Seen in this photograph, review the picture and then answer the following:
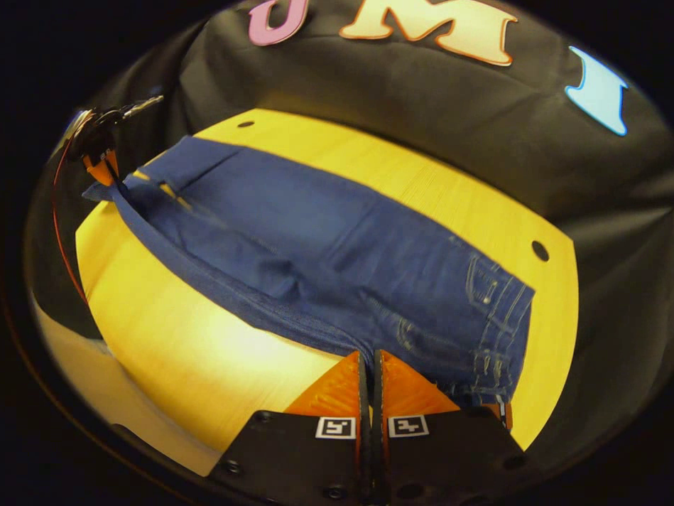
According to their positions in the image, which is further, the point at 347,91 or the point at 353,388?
the point at 347,91

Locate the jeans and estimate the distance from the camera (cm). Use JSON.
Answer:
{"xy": [339, 253], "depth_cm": 29.0}

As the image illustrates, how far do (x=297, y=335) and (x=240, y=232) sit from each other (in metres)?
0.18

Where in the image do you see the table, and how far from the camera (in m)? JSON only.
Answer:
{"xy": [199, 352], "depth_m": 0.219}

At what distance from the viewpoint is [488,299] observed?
0.784 feet

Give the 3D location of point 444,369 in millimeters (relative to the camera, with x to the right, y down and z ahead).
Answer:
(111, 144, 194)

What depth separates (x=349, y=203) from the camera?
33.8 centimetres

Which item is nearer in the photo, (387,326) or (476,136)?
(387,326)

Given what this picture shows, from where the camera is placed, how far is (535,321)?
21.9 centimetres

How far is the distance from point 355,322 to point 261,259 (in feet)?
0.48

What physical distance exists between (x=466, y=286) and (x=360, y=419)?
0.25 meters

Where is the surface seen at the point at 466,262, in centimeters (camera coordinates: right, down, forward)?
(17.5, 1.4, 27.4)

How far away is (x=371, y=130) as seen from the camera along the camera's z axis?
456 mm

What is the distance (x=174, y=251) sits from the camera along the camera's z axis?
0.28 meters

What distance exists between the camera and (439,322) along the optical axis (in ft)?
0.76

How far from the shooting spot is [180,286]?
0.27 metres

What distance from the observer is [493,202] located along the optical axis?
35.9cm

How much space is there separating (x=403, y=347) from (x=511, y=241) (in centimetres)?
28.1

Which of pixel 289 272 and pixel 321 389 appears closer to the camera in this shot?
pixel 321 389
